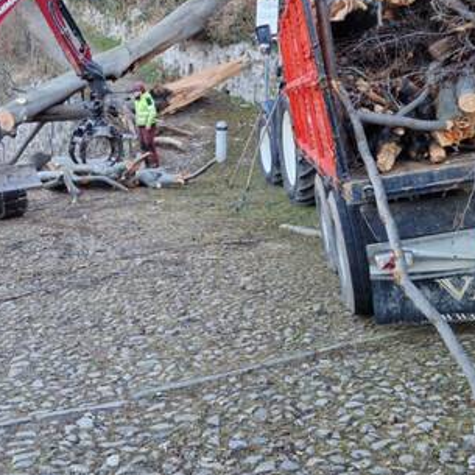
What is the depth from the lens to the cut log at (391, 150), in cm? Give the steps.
Opposite edges: (397, 128), (380, 172)
Real span across the line of sight ≈ 29.2 cm
Apparent span = √((397 − 380)² + (172 − 128)²) = 47 px
Focal length ≈ 770 px
Distance from the camera = focal length × real span ÷ apparent span = 770 × 29.2 ÷ 47 = 478.4 cm
